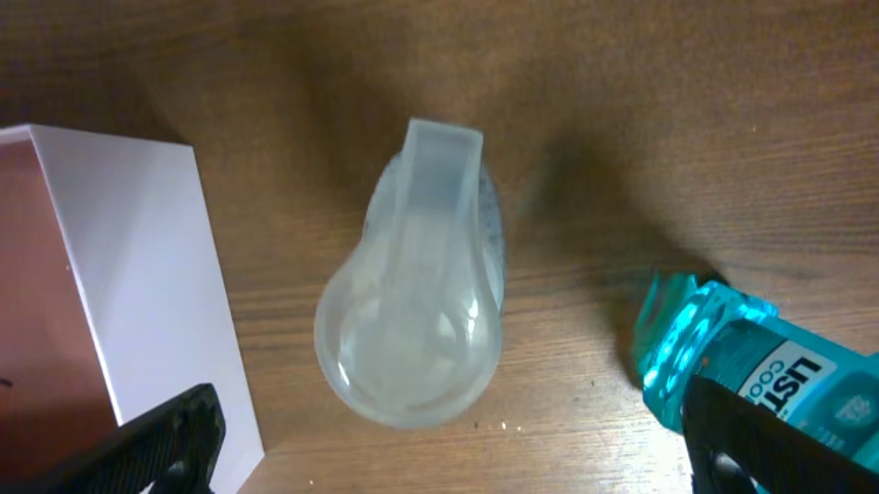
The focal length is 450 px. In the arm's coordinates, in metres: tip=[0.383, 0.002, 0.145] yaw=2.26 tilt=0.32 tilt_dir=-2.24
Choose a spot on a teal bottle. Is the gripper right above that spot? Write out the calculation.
Teal bottle: pixel (712, 334)
Spot straight below the gripper: (439, 377)
Error right in the picture: about 0.120 m
Error up in the picture: about -0.018 m (as if seen from straight overhead; perspective puts the point's pixel above the landing spot)
Picture right, in the arm's axes = (cos(yaw), sin(yaw)) = (cos(2.26), sin(2.26)) = (-0.636, 0.772)
Picture up, in the arm's axes = (-sin(yaw), cos(yaw)) = (-0.772, -0.636)
Move = error right * picture right + error up * picture up = 0.120 * (-0.636, 0.772) + (-0.018) * (-0.772, -0.636) = (-0.062, 0.104) m
New position = tip + move = (0.383, 0.002) + (-0.062, 0.104) = (0.321, 0.106) m
Distance to move = sqrt((-0.062)^2 + 0.104^2) = 0.121 m
Lined up (within 0.02 m)? 0.121 >= 0.02, so no
